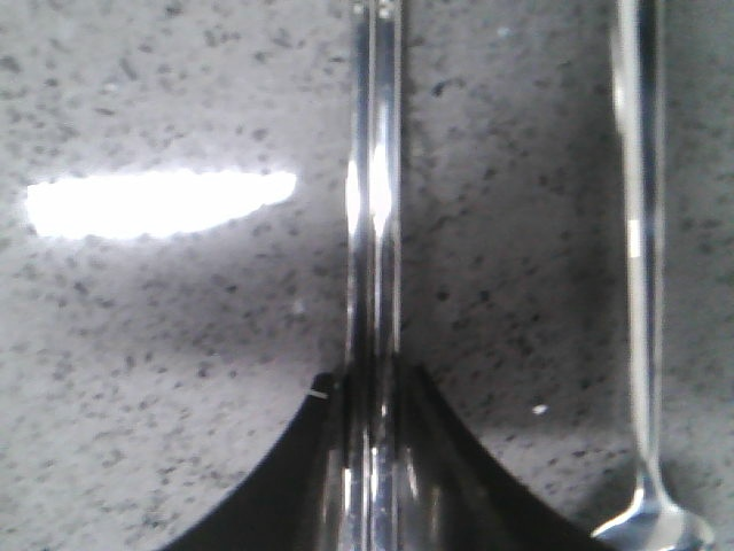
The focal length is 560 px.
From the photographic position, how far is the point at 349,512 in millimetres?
130

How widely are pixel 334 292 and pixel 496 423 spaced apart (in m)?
0.049

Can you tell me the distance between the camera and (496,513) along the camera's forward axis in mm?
67

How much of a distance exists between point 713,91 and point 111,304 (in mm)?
124

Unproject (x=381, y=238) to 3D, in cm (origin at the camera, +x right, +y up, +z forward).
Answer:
(0.4, 0.5, 11.2)

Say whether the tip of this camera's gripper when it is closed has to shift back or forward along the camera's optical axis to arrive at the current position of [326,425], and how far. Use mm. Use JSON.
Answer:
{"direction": "back", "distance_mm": 25}

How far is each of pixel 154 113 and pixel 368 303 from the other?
0.055m

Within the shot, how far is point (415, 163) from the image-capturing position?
10.8cm

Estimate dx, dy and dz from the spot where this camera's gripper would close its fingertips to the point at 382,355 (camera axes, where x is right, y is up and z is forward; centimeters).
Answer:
(0.1, 1.2, 0.5)

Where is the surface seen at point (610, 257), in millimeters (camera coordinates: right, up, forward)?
(50, 1, 115)

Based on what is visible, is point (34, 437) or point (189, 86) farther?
point (34, 437)

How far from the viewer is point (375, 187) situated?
0.109 meters

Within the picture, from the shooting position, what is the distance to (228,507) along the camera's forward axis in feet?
0.231

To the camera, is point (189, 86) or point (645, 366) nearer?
point (189, 86)

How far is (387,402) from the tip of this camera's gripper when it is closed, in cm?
0.9

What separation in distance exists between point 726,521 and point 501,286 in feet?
0.286

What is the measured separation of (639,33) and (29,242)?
12.1 centimetres

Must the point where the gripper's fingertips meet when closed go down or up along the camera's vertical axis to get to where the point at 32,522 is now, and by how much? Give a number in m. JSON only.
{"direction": "down", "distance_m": 0.032}

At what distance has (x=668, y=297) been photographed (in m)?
0.118

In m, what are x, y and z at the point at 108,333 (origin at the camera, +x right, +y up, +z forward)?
(-0.054, -0.015, 0.121)

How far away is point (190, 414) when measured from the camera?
128 millimetres

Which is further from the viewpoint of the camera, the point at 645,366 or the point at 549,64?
the point at 645,366

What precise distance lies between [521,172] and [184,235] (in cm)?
6.7

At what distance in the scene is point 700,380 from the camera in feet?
0.410

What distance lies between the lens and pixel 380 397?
0.124 m
